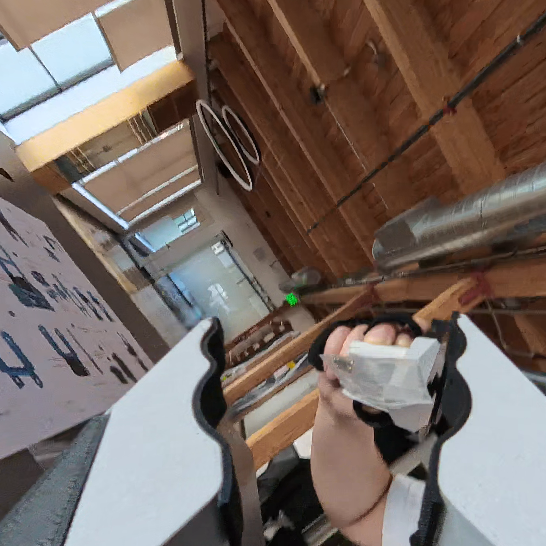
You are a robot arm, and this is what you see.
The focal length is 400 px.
From the camera, how far is the spot at [480, 111]? Use m. No need to be exact. Leave out the unit.

2.9

Would you say the spot at [68, 259] or the spot at [463, 363] is farther from the camera?

spot at [68, 259]

How far does the camera sit from the spot at [387, 26]? Use m. No need to be exact. Leave out the unit.

2.9

How much is the distance from the spot at [463, 363] to the spot at [68, 259]? Use m. No need to be exact. Leave out the unit.

0.6

